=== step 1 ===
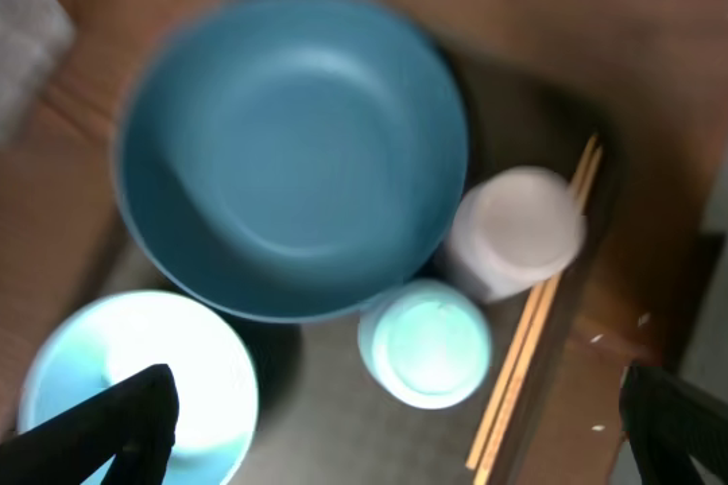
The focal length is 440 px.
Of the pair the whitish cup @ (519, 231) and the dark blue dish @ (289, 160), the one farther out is the dark blue dish.
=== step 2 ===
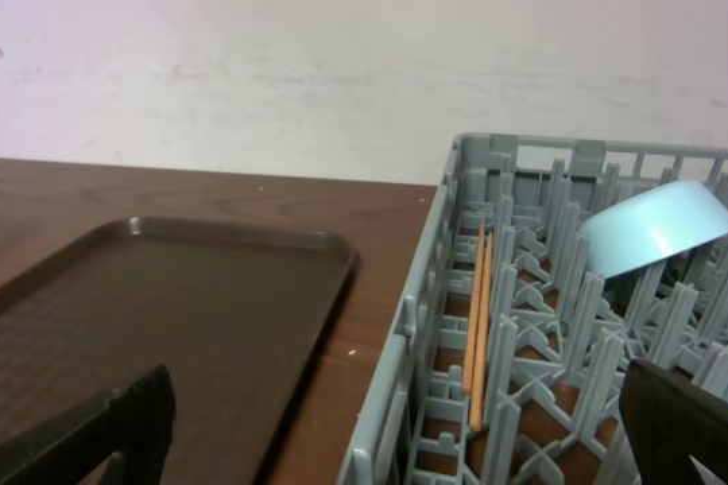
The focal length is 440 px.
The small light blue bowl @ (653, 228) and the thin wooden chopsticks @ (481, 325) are 13.8 centimeters apart.
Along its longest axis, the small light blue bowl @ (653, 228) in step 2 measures 10.5 centimeters.
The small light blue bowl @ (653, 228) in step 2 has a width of 5.0 centimeters.
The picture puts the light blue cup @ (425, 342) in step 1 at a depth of 20.9 centimeters.
